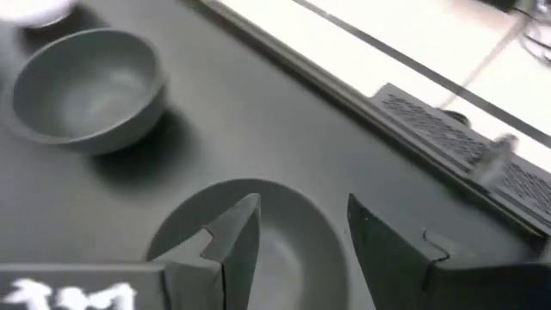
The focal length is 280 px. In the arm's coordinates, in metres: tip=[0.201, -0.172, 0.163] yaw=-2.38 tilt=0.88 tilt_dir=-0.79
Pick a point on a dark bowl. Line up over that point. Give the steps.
Dark bowl: pixel (83, 102)
Spot straight below the gripper: (291, 268)
Error right in the picture ≈ -0.241 m
Error up in the picture ≈ 0.176 m
Picture right, in the arm's axes = (cos(yaw), sin(yaw)) = (cos(-2.38), sin(-2.38)) = (-0.724, -0.690)
Picture up, in the arm's axes = (-sin(yaw), cos(yaw)) = (0.690, -0.724)
Move = error right · picture right + error up · picture up = -0.241 · (-0.724, -0.690) + 0.176 · (0.690, -0.724) = (0.296, 0.039) m
Target = tip + move = (0.201, -0.172) + (0.296, 0.039) = (0.497, -0.133) m
Length of the move = √(0.296² + 0.039²) = 0.299 m
Already lined up (within 0.02 m)? 0.299 ≥ 0.02, so no
